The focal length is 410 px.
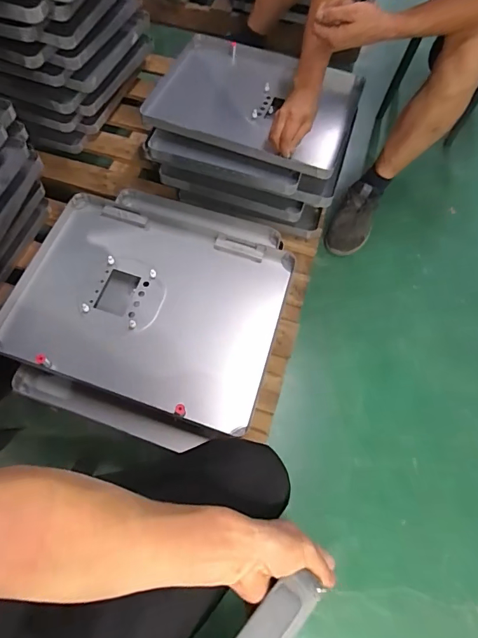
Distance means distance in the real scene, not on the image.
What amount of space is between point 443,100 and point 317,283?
0.473 metres

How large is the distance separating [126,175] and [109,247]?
0.360 m

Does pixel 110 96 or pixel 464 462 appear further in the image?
pixel 110 96

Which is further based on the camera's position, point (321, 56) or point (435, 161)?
point (435, 161)

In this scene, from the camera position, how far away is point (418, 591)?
844mm

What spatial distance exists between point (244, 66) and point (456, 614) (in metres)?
1.272

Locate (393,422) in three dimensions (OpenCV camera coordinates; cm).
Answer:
(32.6, 21.8, 94.0)

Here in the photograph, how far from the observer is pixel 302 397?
955mm

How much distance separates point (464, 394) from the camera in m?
1.019

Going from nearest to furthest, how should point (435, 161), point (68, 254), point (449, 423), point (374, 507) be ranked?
point (68, 254) < point (374, 507) < point (449, 423) < point (435, 161)

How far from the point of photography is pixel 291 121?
0.811m

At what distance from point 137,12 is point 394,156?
78.9 centimetres

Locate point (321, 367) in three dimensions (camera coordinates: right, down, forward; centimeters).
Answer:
(18.5, 10.9, 98.5)

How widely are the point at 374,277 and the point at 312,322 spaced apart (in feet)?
0.761

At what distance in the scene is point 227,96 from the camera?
1.030 metres

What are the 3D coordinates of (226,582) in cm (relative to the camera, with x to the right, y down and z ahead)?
(-1.3, 23.1, 38.2)

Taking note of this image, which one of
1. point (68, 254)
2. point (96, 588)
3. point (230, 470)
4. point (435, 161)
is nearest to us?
point (96, 588)

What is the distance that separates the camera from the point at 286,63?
1.019 metres

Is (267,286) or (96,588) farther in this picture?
(267,286)

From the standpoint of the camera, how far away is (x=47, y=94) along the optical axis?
0.930 metres

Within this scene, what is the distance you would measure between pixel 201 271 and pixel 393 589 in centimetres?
69.2

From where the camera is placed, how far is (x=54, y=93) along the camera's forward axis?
3.068ft

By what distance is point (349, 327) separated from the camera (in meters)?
1.048
